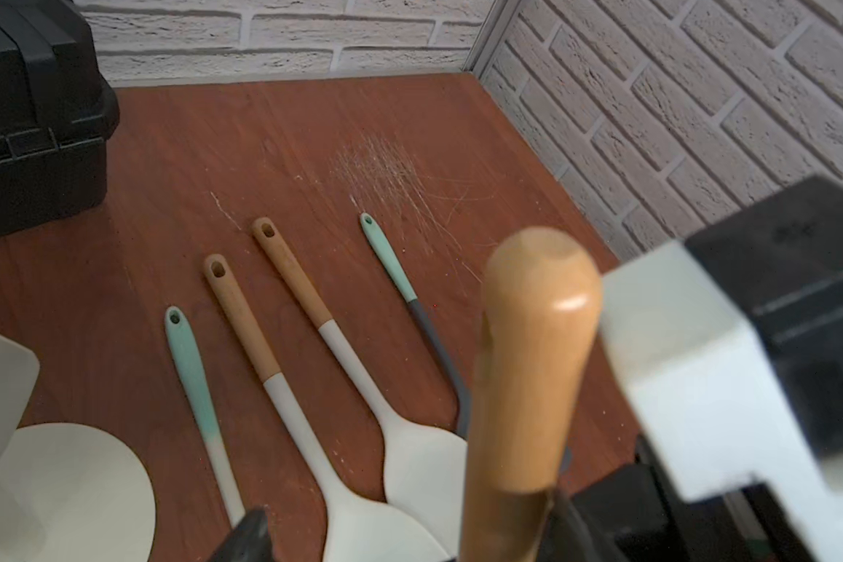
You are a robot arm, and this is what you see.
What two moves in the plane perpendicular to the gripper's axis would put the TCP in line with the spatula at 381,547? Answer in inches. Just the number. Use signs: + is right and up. (-1.0, -10.3)
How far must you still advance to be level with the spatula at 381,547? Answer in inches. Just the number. 6.6
